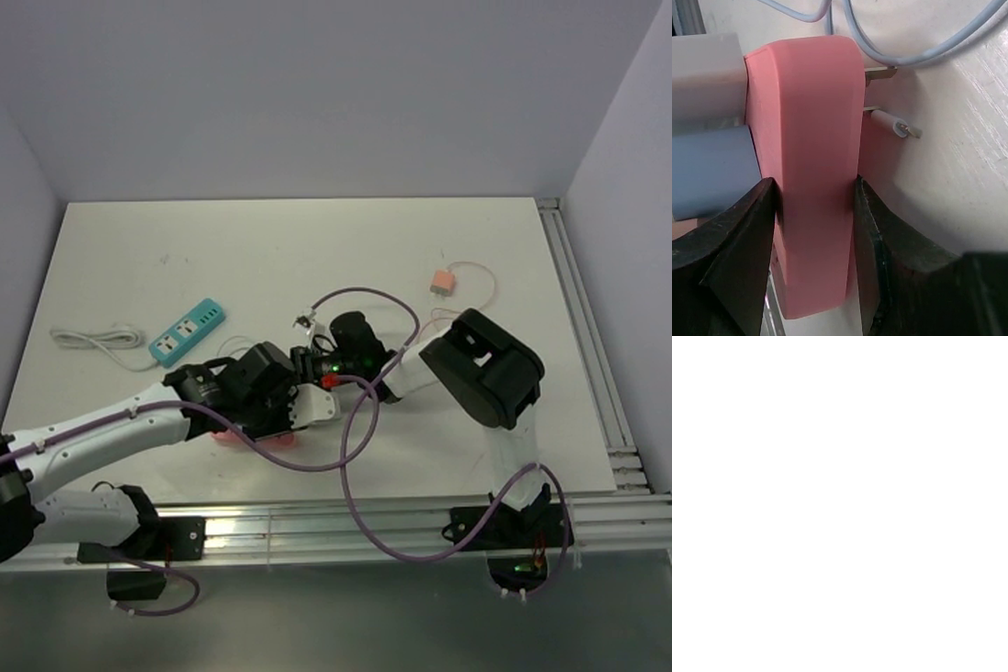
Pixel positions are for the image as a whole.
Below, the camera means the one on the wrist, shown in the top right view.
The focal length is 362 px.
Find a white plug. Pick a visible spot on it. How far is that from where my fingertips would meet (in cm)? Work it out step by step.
Where the fingertips would meet: at (814, 187), depth ~ 14.9 cm
White plug: at (677, 84), depth ~ 15.3 cm
Forward = object depth - fingertip depth = 15.3 - 14.9 = 0.4 cm
Right of the fingertips ~ -5.8 cm
Down from the fingertips ~ -4.3 cm
Distance = sqrt(forward**2 + right**2 + down**2) = sqrt(0.4**2 + (-5.8)**2 + (-4.3)**2) = 7.2 cm
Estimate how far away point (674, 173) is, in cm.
16.9
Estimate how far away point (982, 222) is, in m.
0.112
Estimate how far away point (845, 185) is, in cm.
13.6
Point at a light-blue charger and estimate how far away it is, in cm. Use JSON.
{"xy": [705, 172], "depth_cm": 17.0}
